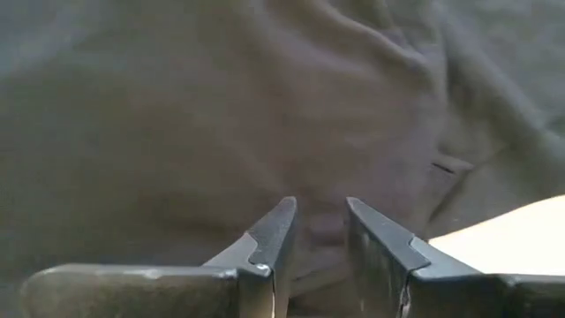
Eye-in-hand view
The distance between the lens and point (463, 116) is 15.9 cm.
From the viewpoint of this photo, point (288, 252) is 7.9 cm away.
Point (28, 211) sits 12.9 cm from the camera.
